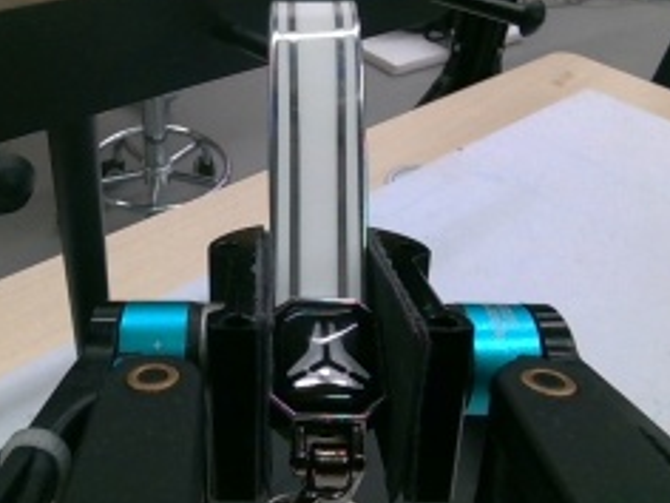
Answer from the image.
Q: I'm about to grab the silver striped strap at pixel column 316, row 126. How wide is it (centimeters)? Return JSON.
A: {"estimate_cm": 1.5}
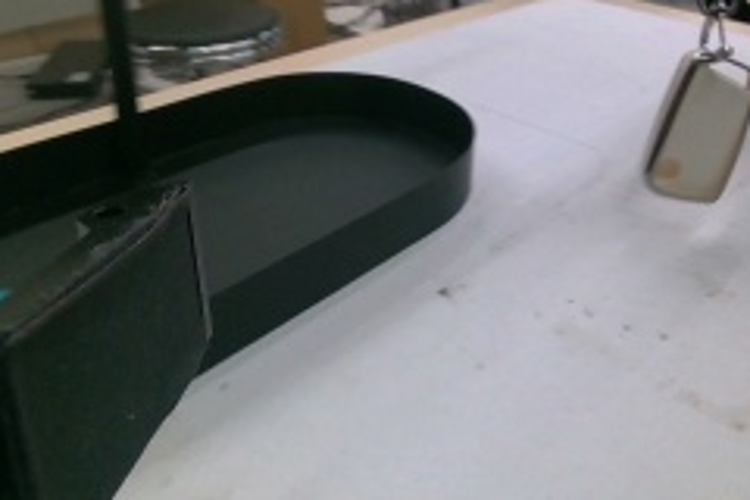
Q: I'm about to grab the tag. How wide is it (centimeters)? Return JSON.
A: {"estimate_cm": 3.8}
